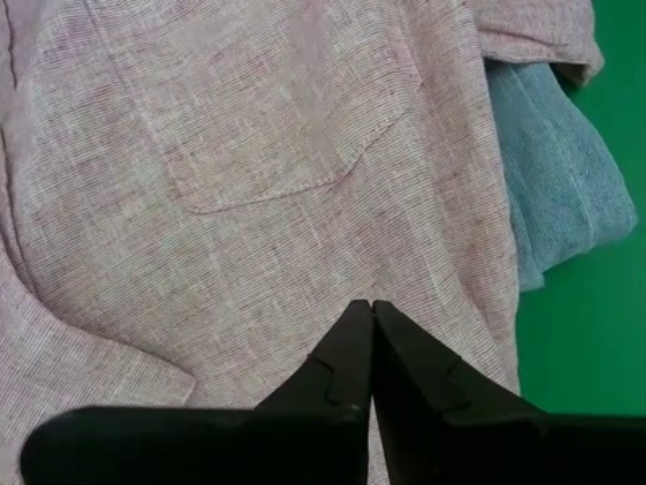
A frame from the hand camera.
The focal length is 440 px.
larger camera distance the spot at (551, 394) or the spot at (147, 336) ... The spot at (551, 394).
camera-nearest of the spot at (493, 65) and the spot at (541, 429) ... The spot at (541, 429).
the spot at (551, 394) ↔ the spot at (541, 429) distance ... 20.2 centimeters.
the spot at (455, 217) distance from viewpoint ... 17.6 centimeters.
viewer distance to the spot at (185, 282) ... 17.4 centimeters.
the spot at (143, 283) depth estimate ... 17.2 centimeters.
